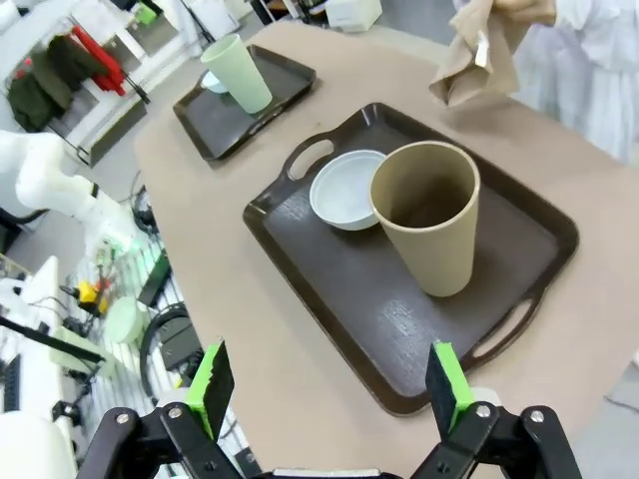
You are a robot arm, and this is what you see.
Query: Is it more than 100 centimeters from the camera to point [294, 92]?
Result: no
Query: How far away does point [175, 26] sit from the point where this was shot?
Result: ~314 centimeters
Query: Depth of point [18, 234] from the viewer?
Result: ~378 centimeters
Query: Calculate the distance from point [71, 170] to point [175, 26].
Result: ~200 centimeters
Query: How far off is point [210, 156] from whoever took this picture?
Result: ~68 centimeters
